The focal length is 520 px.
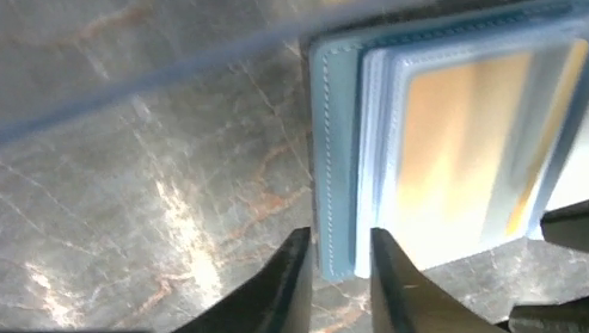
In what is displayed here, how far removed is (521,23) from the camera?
5.16 inches

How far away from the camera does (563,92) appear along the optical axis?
5.71 inches

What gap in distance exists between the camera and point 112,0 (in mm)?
115

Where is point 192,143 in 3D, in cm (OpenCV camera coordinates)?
(-2.7, -0.6, 14.4)

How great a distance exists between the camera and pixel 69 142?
136 millimetres

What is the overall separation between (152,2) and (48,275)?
97 mm

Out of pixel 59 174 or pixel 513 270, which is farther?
pixel 513 270

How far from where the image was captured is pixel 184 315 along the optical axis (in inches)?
7.77

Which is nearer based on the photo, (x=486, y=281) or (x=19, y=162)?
(x=19, y=162)

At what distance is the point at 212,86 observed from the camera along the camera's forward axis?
0.438ft

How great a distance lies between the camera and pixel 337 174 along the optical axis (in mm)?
156

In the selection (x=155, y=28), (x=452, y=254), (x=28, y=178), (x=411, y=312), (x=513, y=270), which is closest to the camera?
(x=411, y=312)

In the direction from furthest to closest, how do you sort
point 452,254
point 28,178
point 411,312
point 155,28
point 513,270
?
1. point 513,270
2. point 452,254
3. point 28,178
4. point 155,28
5. point 411,312

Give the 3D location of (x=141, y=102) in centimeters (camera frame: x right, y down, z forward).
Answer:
(-3.7, -1.6, 13.2)

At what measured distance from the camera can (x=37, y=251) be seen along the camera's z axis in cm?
15.9

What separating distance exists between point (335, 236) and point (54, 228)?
85mm

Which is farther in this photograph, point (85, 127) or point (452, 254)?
point (452, 254)

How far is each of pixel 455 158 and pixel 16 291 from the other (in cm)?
14.2

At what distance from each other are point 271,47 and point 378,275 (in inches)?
2.39

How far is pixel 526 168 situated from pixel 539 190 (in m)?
0.016

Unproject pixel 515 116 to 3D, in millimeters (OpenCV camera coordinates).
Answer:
(65, -15, 147)

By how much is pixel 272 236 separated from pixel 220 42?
7.5cm

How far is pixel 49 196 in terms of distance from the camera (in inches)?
5.75
